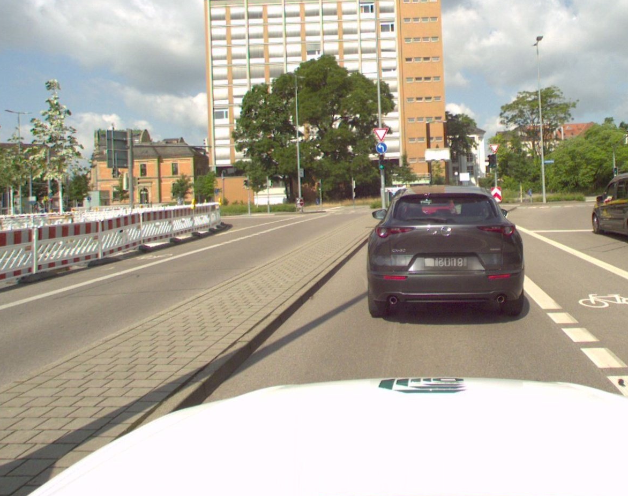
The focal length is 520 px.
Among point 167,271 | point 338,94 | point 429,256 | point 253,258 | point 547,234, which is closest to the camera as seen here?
point 429,256

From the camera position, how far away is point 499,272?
527 centimetres

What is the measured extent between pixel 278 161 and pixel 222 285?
58.0 m

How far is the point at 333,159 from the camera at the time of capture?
66360mm

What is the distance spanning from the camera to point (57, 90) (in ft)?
66.7

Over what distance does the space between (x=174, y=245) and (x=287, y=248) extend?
5.63 m

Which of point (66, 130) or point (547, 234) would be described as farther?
point (66, 130)

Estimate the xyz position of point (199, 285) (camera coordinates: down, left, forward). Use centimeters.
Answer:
(55, 177, 913)

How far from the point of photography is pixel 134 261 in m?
14.1

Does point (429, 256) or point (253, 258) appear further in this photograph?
point (253, 258)

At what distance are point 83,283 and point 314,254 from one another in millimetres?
4222

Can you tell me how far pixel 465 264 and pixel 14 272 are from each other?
9357 millimetres

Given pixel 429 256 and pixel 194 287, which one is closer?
pixel 429 256

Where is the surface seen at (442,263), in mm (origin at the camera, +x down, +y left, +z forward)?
(167, -1414, 5590)

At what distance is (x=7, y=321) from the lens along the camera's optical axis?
7667 millimetres

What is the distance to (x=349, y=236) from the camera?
14746 millimetres

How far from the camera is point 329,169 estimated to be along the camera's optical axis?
6579 centimetres

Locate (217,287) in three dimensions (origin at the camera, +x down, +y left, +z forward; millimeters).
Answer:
(518, 1300, 7966)

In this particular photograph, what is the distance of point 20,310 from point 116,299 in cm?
121

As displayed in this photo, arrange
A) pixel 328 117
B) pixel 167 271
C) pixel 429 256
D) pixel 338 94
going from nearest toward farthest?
pixel 429 256, pixel 167 271, pixel 328 117, pixel 338 94

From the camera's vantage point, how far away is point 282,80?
7013 centimetres

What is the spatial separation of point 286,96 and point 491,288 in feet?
231

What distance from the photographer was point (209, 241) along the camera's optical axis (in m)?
18.3
